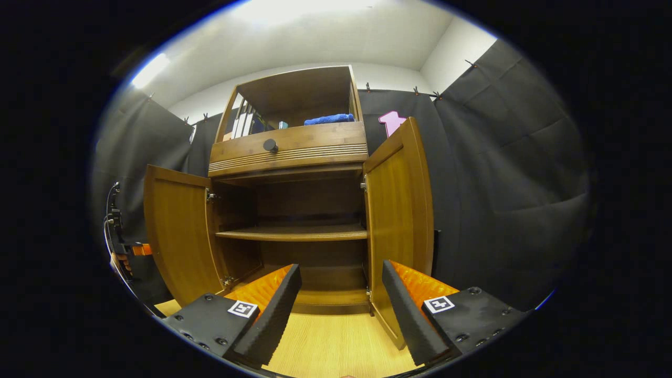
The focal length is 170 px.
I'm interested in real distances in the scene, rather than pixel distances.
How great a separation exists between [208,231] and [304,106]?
2.974 ft

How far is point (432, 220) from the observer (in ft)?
0.601

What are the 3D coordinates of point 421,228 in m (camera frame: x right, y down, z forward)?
(0.111, 0.052, 0.197)

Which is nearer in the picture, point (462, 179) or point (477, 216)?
point (477, 216)

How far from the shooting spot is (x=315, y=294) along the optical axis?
55.3 cm

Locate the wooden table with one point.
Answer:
(336, 346)

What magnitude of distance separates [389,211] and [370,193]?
0.140 metres

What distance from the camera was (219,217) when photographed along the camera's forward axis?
51.4 cm

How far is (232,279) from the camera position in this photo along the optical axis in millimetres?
485

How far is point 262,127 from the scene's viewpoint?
0.670 meters

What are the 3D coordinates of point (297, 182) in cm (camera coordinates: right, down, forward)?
(-20.4, -6.3, 84.9)

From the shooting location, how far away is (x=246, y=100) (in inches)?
28.65

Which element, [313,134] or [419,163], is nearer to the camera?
[419,163]

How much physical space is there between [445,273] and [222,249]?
4.029 ft

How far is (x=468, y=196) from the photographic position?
0.794 m

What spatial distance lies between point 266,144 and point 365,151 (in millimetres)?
295

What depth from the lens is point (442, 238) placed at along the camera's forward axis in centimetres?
85.0

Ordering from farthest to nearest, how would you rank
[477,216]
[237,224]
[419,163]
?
[477,216] → [237,224] → [419,163]
